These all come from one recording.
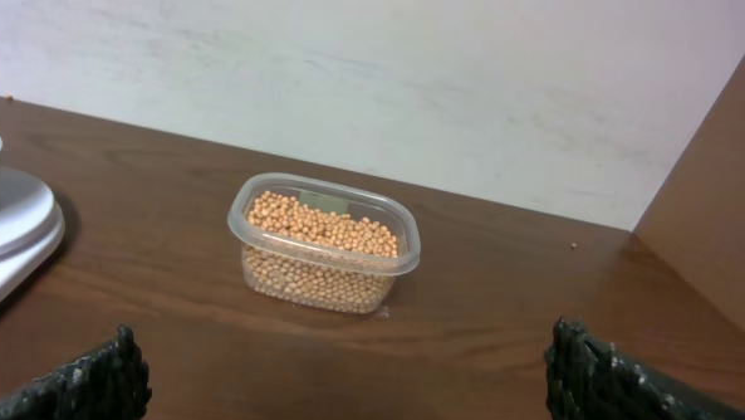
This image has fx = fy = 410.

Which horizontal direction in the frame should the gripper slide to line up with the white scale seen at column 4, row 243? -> Left
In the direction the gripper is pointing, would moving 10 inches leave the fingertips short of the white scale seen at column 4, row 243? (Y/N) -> N
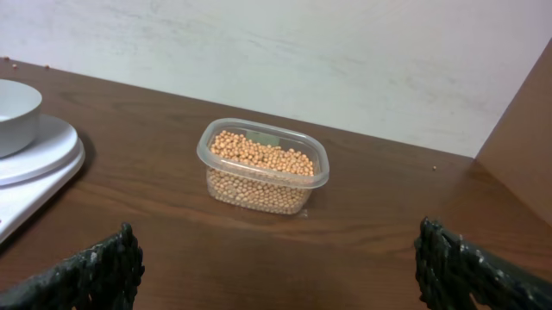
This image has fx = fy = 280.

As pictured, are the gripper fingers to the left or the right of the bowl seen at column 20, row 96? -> Right
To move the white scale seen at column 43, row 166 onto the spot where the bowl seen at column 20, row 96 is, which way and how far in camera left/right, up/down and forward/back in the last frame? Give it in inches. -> Left by 1.6 inches / up by 3.0 inches / forward by 0.8 inches
